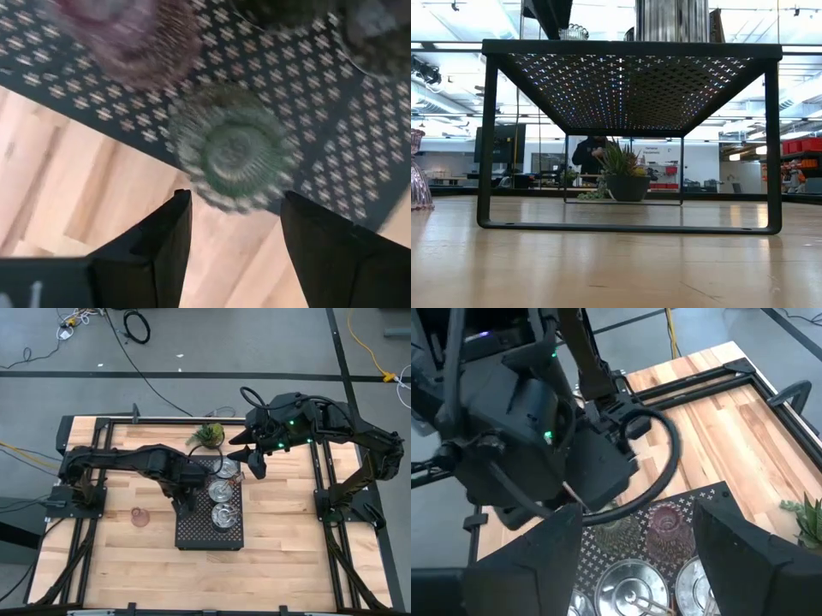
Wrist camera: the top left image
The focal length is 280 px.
Prompt: Where along the depth axis is the point at (369, 30), counting from the camera?
Response: 5.6 inches

Prompt: Please compute the straight-line distance between the point at (369, 30) and the point at (373, 198).
Response: 4.6 inches

Prompt: What's the distance from my viewpoint to the point at (34, 159)?
Response: 12.9 inches

Prompt: Can you tell how far the point at (198, 252) is from the camera?
Response: 14.1 inches

Prompt: At what distance from the camera does the point at (317, 133) appear?
Response: 7.4 inches

Prompt: Could you estimate how much farther the point at (182, 90) is from the camera than the point at (309, 240)?
Response: 3.9 inches

Prompt: Give me the range from the camera to the point at (373, 198).
Response: 7.8 inches

